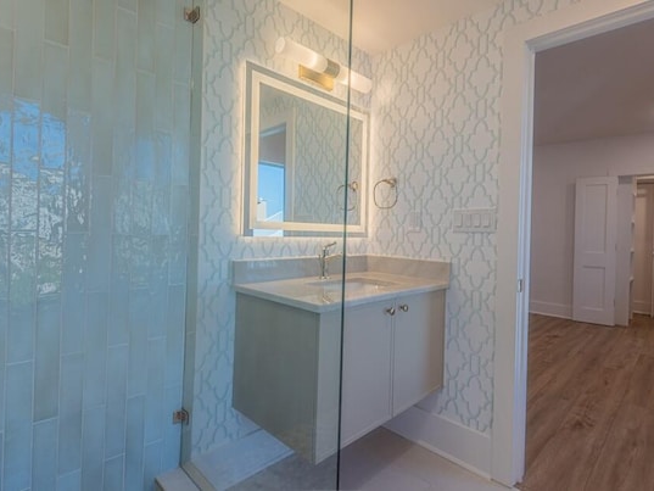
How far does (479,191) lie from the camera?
5.82 ft

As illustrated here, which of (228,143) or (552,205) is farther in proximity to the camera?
(552,205)

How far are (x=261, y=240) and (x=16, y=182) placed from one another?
981 millimetres

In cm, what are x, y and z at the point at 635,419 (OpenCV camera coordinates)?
(201, 113, 223)

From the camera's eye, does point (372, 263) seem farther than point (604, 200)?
No

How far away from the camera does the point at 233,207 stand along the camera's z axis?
1.73m

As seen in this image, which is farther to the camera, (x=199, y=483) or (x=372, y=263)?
(x=372, y=263)

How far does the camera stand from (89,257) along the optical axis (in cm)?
137

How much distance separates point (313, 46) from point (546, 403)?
2832mm

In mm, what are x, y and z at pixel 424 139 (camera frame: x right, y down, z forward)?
(572, -621, 2026)

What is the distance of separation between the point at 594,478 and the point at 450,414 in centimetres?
72

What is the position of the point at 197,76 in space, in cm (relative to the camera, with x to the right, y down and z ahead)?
(-60, -78, 162)

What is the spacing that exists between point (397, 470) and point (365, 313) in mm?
876

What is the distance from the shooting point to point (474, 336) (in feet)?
5.92

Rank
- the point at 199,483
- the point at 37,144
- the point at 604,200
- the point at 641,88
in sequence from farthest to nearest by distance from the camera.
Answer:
the point at 604,200, the point at 641,88, the point at 199,483, the point at 37,144

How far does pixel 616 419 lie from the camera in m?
2.23

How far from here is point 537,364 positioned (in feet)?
10.3

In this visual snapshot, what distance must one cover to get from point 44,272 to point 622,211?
19.4 ft

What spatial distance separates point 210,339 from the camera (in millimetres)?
1661

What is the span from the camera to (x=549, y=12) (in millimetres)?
1544

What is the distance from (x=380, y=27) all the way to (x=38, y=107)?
1726 mm

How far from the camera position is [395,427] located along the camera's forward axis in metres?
2.09

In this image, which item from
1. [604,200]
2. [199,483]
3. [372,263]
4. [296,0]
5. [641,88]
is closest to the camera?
[199,483]
